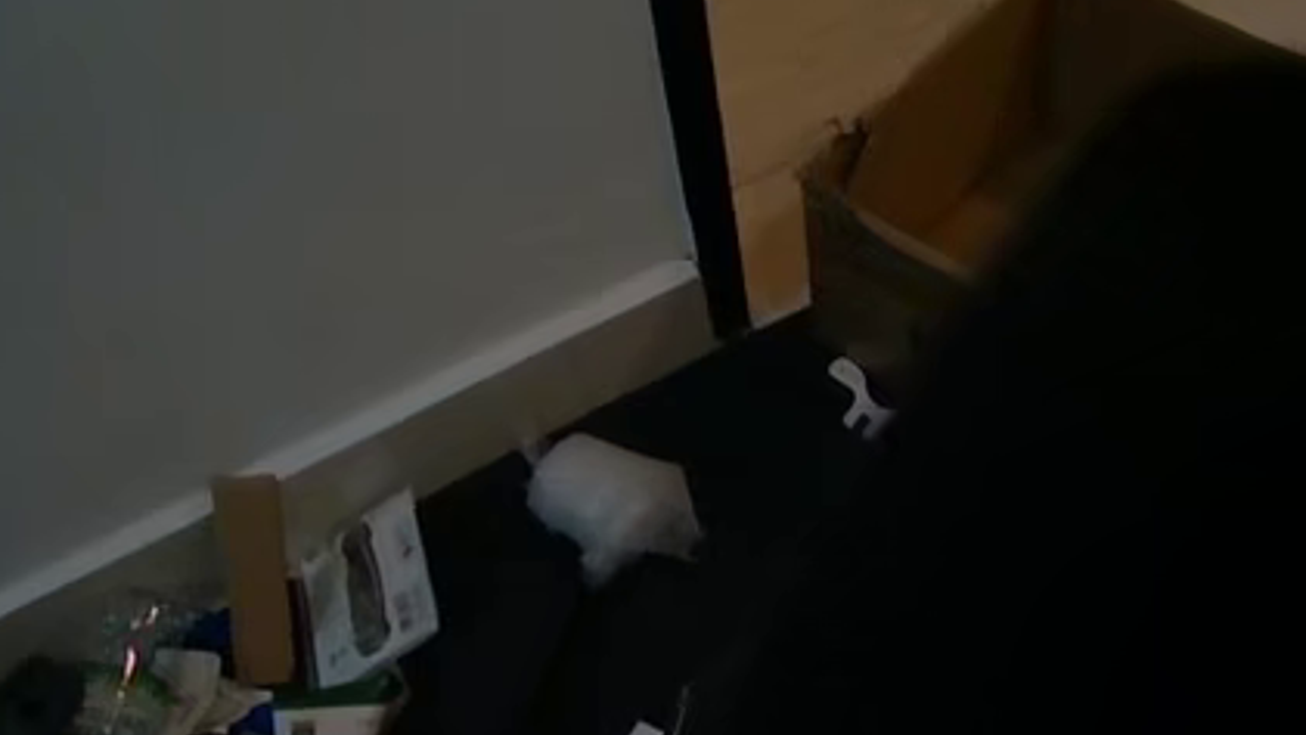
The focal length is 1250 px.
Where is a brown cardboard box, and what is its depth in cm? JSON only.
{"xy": [919, 193], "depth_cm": 92.5}
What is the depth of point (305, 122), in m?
0.618
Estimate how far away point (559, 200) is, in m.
0.755
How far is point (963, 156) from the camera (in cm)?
96.2
